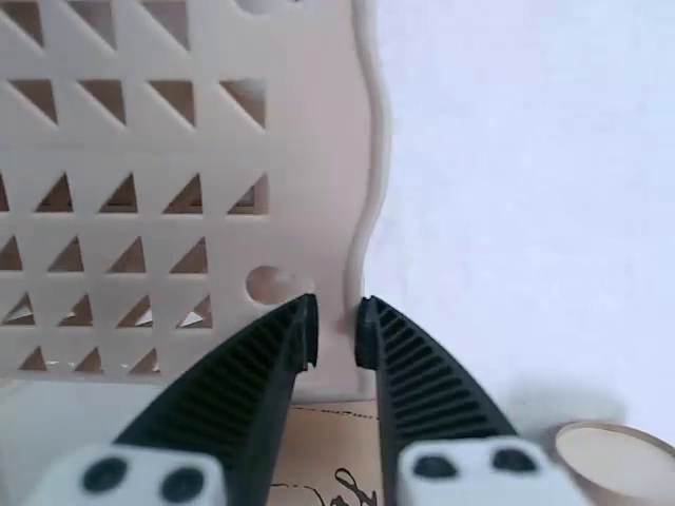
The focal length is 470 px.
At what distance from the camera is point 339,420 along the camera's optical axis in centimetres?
20.4

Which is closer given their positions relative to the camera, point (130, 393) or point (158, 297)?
point (158, 297)

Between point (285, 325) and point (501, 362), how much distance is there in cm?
11.6

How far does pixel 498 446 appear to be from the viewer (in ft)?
0.26

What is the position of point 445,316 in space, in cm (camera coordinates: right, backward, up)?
(4.0, -19.5, -2.6)

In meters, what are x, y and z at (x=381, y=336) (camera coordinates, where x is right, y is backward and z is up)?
(0.008, -0.118, -0.021)

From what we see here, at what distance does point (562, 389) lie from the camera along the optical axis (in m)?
0.21

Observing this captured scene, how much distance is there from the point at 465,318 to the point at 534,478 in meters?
0.12

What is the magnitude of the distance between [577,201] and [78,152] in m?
0.17

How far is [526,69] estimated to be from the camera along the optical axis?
0.16 meters

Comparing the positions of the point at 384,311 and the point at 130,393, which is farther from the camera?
the point at 130,393

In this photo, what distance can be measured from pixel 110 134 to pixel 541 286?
0.16m

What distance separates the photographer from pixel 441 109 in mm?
168

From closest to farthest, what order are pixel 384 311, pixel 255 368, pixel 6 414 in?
pixel 255 368 < pixel 384 311 < pixel 6 414

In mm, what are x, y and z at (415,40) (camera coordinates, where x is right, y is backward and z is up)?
(23, -161, 72)

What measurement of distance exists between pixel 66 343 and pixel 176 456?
9.8 cm

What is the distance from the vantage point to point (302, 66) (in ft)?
0.40

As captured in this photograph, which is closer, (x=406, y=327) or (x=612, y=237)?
(x=406, y=327)

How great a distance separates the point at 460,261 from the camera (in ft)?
0.61

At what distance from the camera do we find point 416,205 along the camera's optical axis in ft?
0.59

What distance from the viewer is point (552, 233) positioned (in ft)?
0.60

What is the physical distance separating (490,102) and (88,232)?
0.449ft

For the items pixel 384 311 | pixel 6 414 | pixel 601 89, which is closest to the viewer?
pixel 384 311
